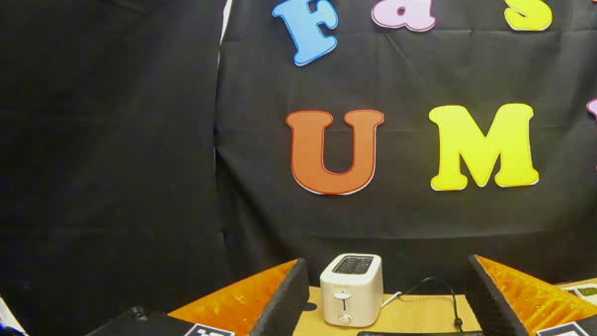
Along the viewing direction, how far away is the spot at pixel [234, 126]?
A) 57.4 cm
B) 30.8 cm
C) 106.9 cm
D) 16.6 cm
C) 106.9 cm
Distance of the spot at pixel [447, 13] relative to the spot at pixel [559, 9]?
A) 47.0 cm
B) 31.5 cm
A) 47.0 cm
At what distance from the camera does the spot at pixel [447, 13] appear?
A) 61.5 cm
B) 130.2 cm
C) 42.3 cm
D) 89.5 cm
D) 89.5 cm
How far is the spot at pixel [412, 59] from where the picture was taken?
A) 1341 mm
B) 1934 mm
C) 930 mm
C) 930 mm
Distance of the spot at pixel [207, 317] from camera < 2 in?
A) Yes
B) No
B) No
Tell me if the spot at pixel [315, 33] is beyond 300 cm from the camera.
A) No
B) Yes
A) No
